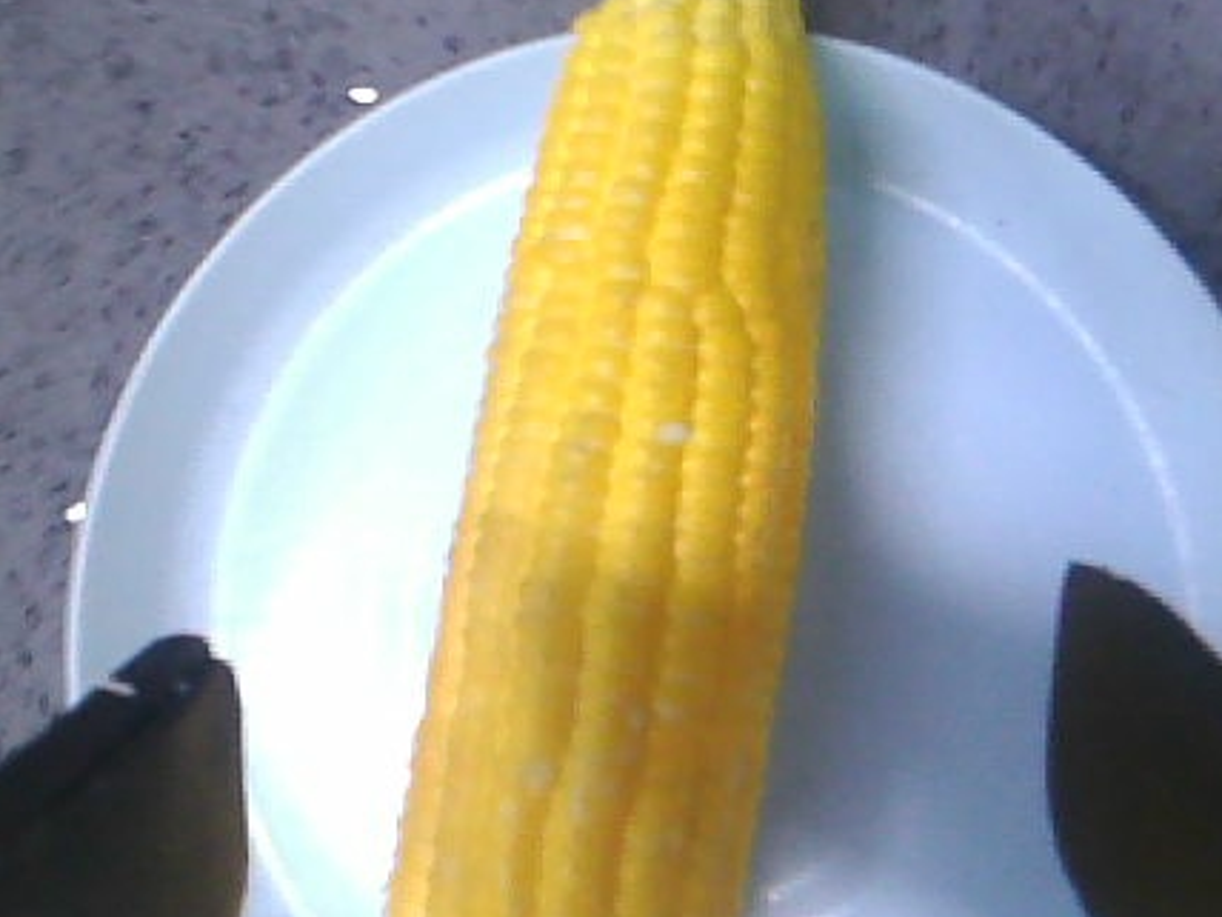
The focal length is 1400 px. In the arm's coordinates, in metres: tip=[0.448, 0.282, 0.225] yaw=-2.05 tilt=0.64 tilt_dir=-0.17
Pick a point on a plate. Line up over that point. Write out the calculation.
Plate: pixel (1009, 435)
Going straight down, the gripper lands at: (782, 715)
Gap right in the image ≈ 0.032 m
Gap up in the image ≈ 0.039 m
Image right, in the arm's axes = (cos(yaw), sin(yaw)) = (cos(-2.05), sin(-2.05)) = (-0.461, -0.887)
Image up, in the arm's axes = (-sin(yaw), cos(yaw)) = (0.887, -0.461)
Move = gap right · image right + gap up · image up = 0.032 · (-0.461, -0.887) + 0.039 · (0.887, -0.461) = (0.020, -0.046) m
New position = tip + move = (0.448, 0.282) + (0.020, -0.046) = (0.468, 0.236) m
Length of the move = √(0.020² + (-0.046)²) = 0.050 m
Lined up before the move (within 0.02 m)? 0.050 ≥ 0.02, so no
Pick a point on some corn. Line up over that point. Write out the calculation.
Corn: pixel (638, 552)
Going straight down, the gripper lands at: (782, 715)
Gap right in the image ≈ -0.015 m
Gap up in the image ≈ 0.019 m
Image right, in the arm's axes = (cos(yaw), sin(yaw)) = (cos(-2.05), sin(-2.05)) = (-0.461, -0.887)
Image up, in the arm's axes = (-sin(yaw), cos(yaw)) = (0.887, -0.461)
Move = gap right · image right + gap up · image up = -0.015 · (-0.461, -0.887) + 0.019 · (0.887, -0.461) = (0.024, 0.005) m
New position = tip + move = (0.448, 0.282) + (0.024, 0.005) = (0.472, 0.287) m
Length of the move = √(0.024² + 0.005²) = 0.025 m
Lined up before the move (within 0.02 m)? 0.025 ≥ 0.02, so no
